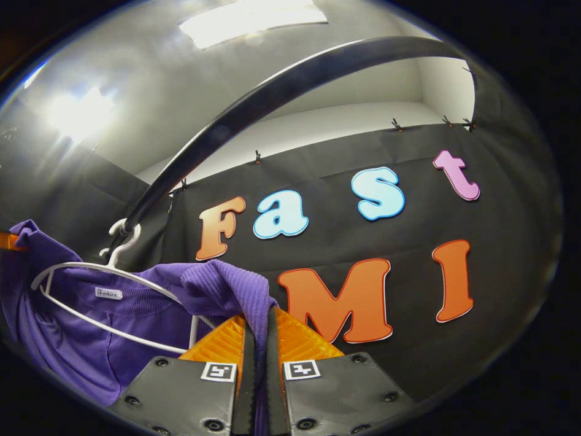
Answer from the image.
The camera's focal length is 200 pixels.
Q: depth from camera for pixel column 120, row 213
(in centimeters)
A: Approximately 83.8 cm.
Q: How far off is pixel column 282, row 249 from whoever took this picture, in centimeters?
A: Approximately 72.9 cm.
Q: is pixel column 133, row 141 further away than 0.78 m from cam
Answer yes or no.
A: Yes.
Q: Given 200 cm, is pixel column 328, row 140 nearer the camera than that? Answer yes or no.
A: Yes.
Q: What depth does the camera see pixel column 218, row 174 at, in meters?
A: Approximately 1.169 m.
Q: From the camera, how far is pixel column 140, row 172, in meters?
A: Approximately 2.522 m.
